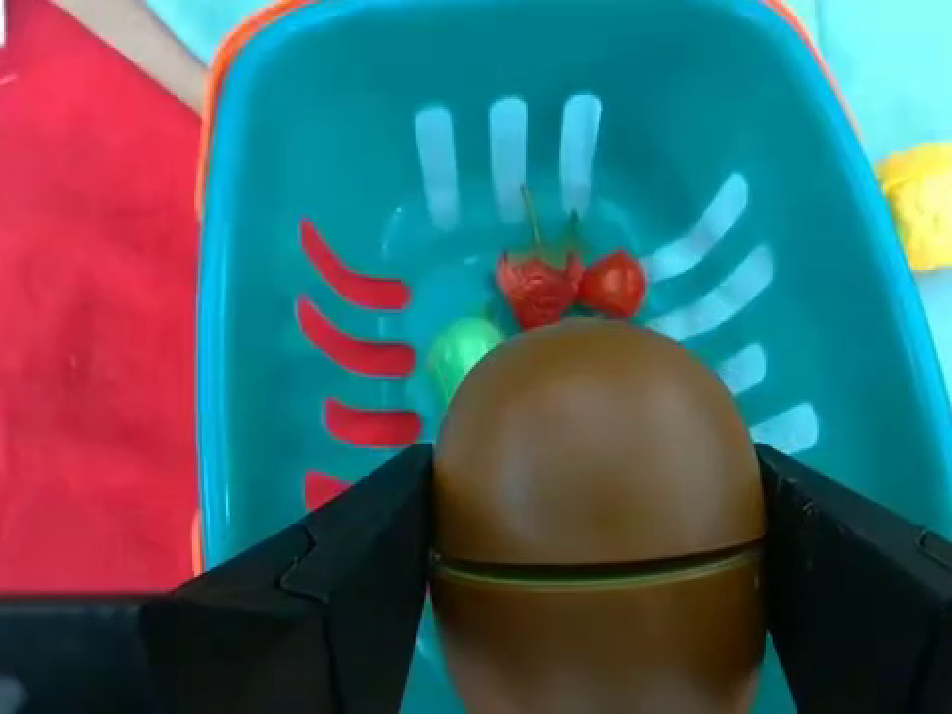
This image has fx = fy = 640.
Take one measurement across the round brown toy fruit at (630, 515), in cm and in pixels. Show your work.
Real size ≈ 4.5 cm
Edges: (435, 515), (764, 515)
Size in the image = 764 - 435 = 329 px
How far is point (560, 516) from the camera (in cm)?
7.8
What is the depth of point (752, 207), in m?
0.21
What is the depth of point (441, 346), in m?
0.21
